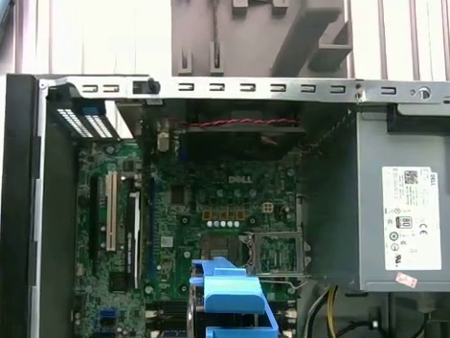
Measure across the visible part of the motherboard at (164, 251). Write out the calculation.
Actual span ≈ 24.5 cm
Endpoints: (77, 251), (303, 251)
Span in pixels = 303 - 77 = 226 px
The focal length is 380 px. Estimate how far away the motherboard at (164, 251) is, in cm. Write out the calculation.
Depth = focal length × actual span / span in pixels = 380 × 24.5 / 226 = 41.2 cm
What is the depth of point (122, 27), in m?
0.456
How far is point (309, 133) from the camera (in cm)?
35.3
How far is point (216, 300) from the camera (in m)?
0.113
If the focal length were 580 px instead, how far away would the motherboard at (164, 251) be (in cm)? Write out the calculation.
Depth = focal length × actual span / span in pixels = 580 × 24.5 / 226 = 62.9 cm
